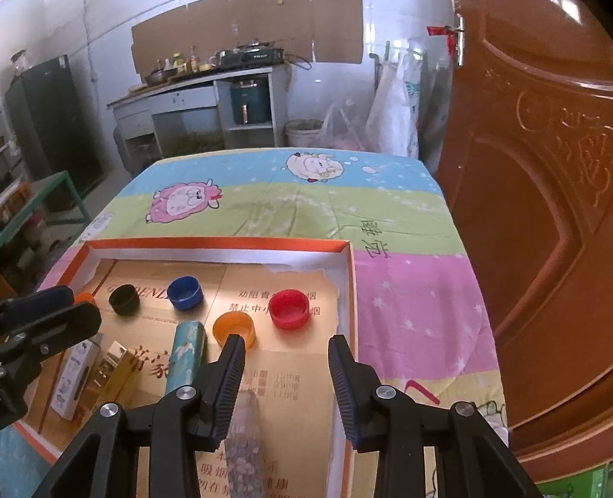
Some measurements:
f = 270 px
quick q: the surface at [362, 133] farther from cam than the surface at [274, 418]? True or false? -> True
Depth-wise, the surface at [401, 457] or the surface at [139, 329]: which comes first? -> The surface at [401, 457]
Checking: how far is the surface at [362, 133] from the surface at [410, 139] (centimeters)? -> 25.2 cm
